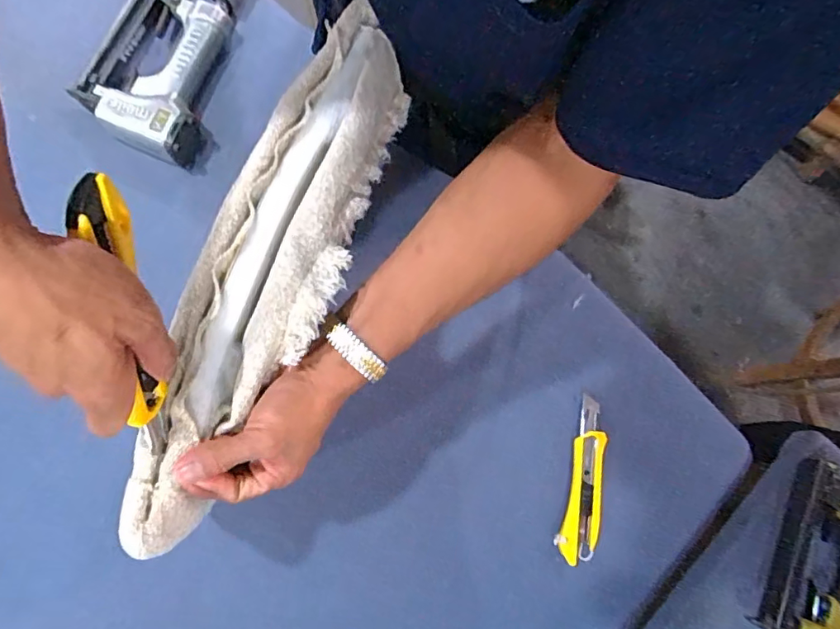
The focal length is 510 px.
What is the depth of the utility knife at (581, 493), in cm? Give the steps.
Opposite edges: (598, 402), (566, 563)
Physical span across the line of sight: about 17.4 cm
Span in pixels = sqrt((598 - 566)^2 + (563 - 402)^2) = 164 px
Depth = focal length * physical span / span in pixels = 510 * 17.4 / 164 = 54.1 cm
